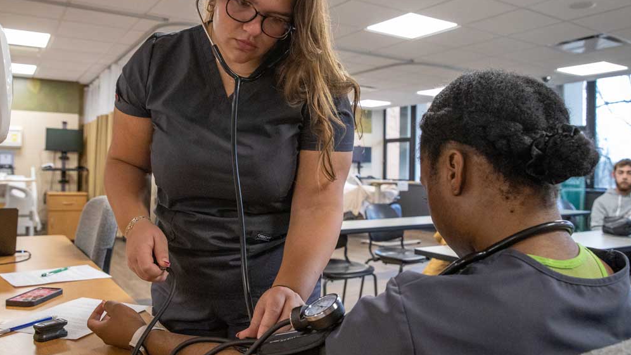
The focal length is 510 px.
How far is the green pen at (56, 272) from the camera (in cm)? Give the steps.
Edges: (40, 275), (68, 267)
Real size parallel to the image plane ≈ 9.4 cm
Size in the image = √((68 − 40)² + (275 − 267)²) = 29 px
Distance = focal length × real size / size in the image = 510 × 9.4 / 29 = 165.3 cm
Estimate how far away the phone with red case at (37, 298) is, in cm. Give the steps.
Edges: (10, 306), (60, 287)
Real size parallel to the image plane ≈ 13.5 cm
Size in the image = √((60 − 10)² + (306 − 287)²) = 53 px
Distance = focal length × real size / size in the image = 510 × 13.5 / 53 = 129.9 cm
